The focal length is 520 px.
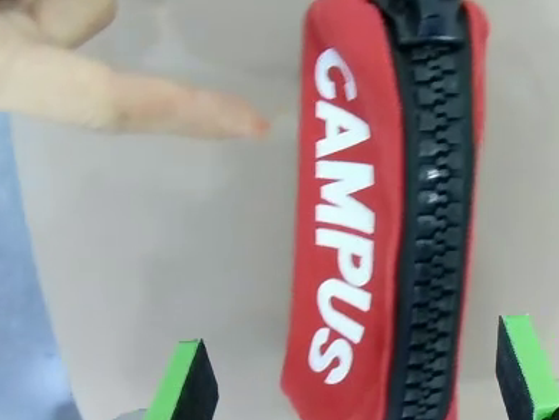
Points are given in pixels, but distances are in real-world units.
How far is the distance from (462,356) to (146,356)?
0.188 metres

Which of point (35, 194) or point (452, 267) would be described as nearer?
point (452, 267)

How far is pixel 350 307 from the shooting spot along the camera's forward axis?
0.767 ft

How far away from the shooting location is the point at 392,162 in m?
0.169

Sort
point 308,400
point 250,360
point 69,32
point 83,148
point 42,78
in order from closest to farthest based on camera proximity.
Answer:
point 42,78 < point 69,32 < point 308,400 < point 83,148 < point 250,360

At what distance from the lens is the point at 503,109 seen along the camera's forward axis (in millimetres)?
244

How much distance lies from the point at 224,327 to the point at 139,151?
10.9cm

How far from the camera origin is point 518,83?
24.0cm

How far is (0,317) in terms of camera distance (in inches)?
55.53

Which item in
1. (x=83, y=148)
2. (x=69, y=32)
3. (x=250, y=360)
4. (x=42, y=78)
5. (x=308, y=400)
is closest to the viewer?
(x=42, y=78)

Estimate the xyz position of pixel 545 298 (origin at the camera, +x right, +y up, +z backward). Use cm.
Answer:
(15.2, -5.2, -26.9)

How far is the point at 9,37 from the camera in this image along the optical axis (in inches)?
5.04

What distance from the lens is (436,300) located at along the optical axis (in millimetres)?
166

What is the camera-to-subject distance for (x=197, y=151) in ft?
0.872

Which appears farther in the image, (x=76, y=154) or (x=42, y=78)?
(x=76, y=154)

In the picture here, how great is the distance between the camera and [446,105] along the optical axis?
0.505 feet

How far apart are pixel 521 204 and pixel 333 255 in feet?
0.351

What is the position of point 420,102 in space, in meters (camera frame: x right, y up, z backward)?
(0.044, 0.033, -0.155)

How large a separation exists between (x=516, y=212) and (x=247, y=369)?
17.7 cm

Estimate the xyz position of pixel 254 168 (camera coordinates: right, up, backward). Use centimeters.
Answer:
(-1.3, 2.1, -26.5)

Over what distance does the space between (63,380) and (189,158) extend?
1.441m

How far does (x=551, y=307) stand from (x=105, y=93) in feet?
0.856

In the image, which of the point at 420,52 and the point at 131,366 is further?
the point at 131,366
